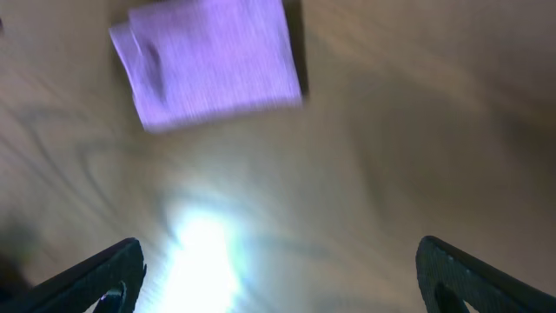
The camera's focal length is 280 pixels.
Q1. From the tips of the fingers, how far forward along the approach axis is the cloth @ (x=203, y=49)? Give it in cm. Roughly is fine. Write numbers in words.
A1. twenty centimetres

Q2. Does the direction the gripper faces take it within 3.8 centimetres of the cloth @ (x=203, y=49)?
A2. no

